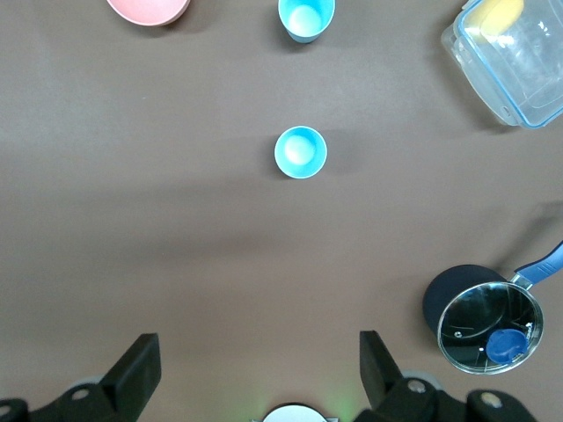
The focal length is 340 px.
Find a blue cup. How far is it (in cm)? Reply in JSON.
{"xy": [305, 18], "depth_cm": 52.6}
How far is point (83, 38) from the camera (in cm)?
54.8
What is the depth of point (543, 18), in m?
0.48
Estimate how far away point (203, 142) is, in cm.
58.1
